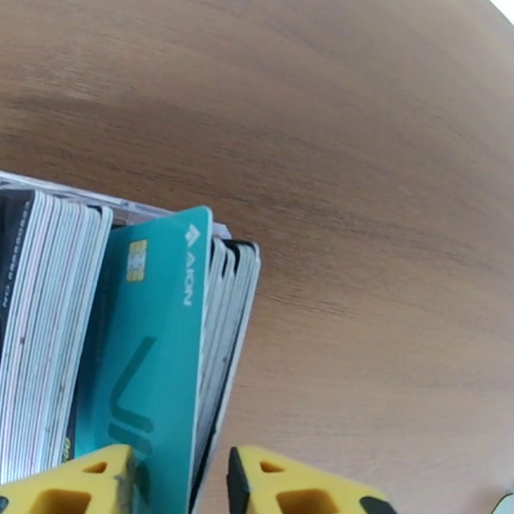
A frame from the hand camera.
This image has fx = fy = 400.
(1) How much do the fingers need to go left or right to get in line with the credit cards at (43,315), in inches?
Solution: left by 1.6 in
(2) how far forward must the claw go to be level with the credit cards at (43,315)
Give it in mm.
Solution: 16 mm
